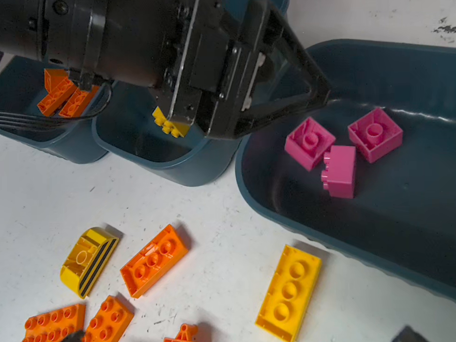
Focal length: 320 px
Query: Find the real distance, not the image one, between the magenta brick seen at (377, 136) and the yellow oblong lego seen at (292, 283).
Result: 134 mm
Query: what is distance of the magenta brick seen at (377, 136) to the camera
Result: 267 mm
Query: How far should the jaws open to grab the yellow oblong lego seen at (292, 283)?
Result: 33 mm
